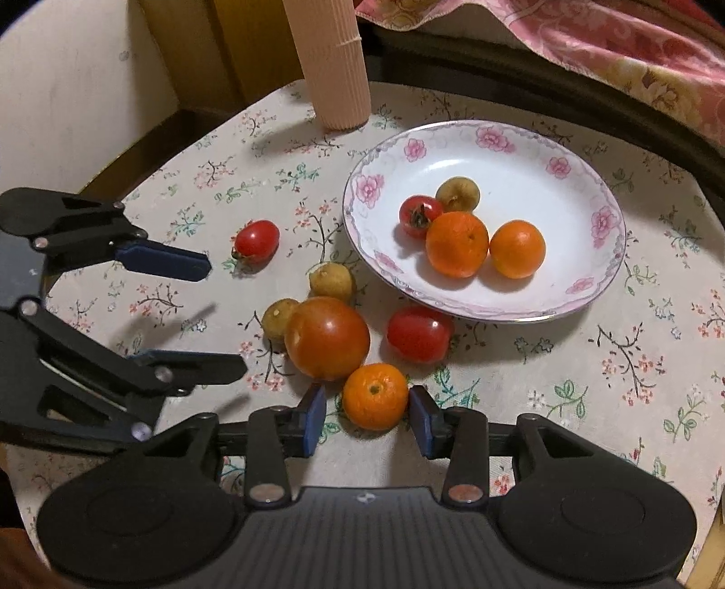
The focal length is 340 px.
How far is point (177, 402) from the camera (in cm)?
18.3
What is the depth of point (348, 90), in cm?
25.9
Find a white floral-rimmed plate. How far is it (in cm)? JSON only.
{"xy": [583, 289], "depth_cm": 14.8}
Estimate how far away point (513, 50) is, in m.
0.212
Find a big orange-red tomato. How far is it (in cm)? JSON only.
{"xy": [327, 338], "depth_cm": 15.1}
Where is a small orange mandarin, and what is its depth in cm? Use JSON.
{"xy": [376, 396], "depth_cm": 14.8}
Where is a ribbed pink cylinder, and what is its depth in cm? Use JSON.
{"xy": [332, 62], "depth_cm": 23.1}
